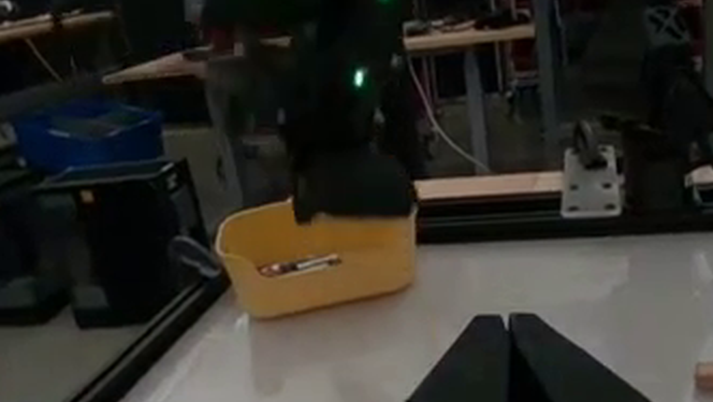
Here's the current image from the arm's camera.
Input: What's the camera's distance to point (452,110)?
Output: 342.3 centimetres.
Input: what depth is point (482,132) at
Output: 325.0 centimetres.
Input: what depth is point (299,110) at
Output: 42.6 centimetres.
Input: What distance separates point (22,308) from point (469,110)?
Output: 204.2 centimetres.
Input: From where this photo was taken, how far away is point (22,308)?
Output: 275.4 centimetres.
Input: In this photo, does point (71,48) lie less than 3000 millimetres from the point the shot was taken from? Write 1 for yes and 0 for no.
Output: 0
